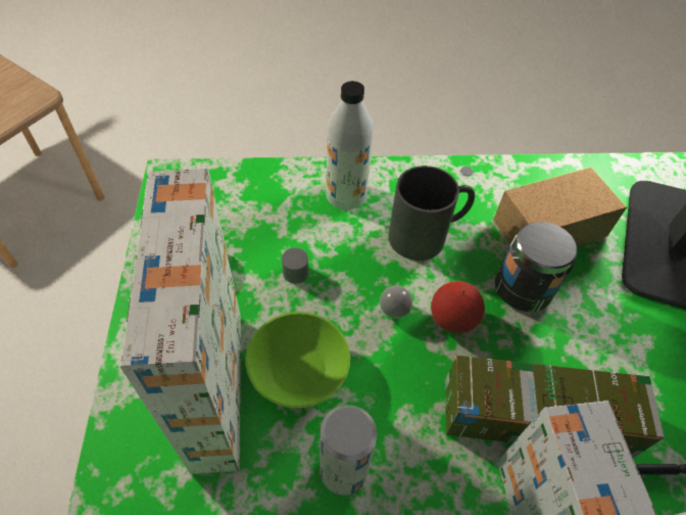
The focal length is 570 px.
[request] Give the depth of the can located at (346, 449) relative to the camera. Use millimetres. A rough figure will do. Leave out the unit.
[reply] 523
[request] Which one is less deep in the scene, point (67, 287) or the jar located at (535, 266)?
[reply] jar located at (535, 266)
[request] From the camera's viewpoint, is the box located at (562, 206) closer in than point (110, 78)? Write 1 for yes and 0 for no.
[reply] 1
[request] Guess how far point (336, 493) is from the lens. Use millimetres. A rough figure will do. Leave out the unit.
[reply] 621
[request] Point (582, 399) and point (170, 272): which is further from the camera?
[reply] point (582, 399)
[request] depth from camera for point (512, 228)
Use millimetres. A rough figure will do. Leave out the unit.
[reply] 818
